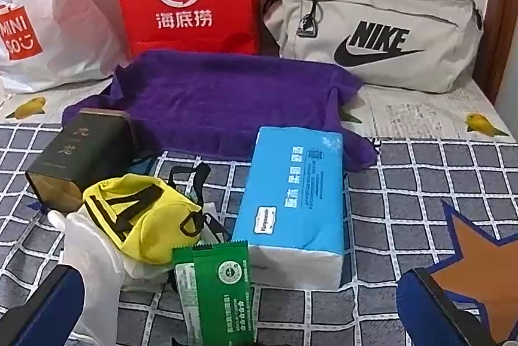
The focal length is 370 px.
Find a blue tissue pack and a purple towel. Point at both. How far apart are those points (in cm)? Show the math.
Blue tissue pack: pixel (291, 208), depth ≈ 29.7 cm
Purple towel: pixel (204, 105), depth ≈ 52.5 cm
Offset in the image plane ≈ 15.1 cm
Depth offset = 52.5 − 29.7 = 22.8 cm
Straight-line distance = √(offset in the image plane² + depth offset²) = √(15.1² + 22.8²) = 27.3 cm
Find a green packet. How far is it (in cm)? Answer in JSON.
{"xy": [211, 273], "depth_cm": 25.6}
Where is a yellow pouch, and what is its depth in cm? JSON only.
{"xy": [148, 219], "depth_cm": 25.1}
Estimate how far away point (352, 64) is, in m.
0.54
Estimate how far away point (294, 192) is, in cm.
30.9
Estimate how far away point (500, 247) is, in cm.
30.6
